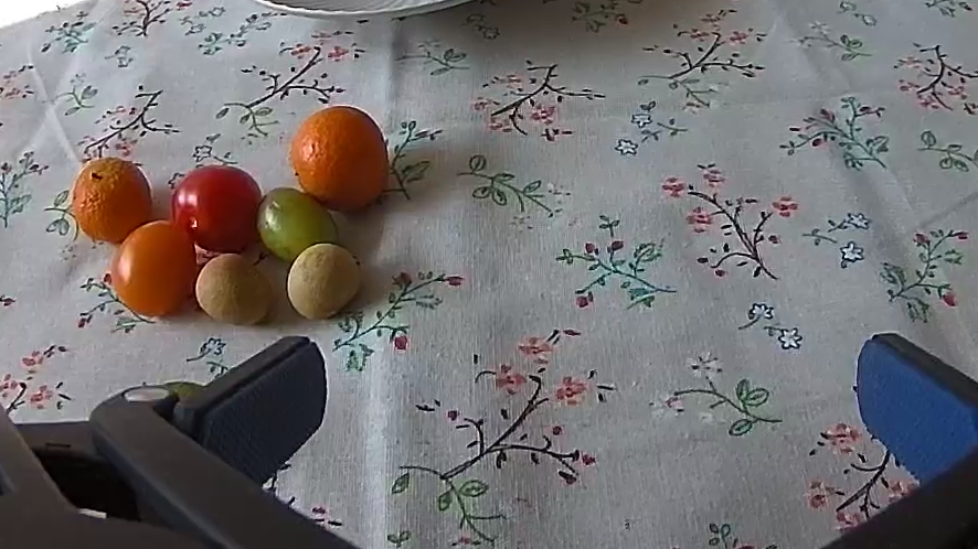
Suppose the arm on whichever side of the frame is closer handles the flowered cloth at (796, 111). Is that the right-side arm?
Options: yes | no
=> yes
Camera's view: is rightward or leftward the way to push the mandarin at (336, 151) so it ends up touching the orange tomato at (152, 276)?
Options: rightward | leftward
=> leftward
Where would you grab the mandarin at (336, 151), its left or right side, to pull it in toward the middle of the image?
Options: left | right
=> right
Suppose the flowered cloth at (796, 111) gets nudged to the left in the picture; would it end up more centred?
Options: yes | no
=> yes
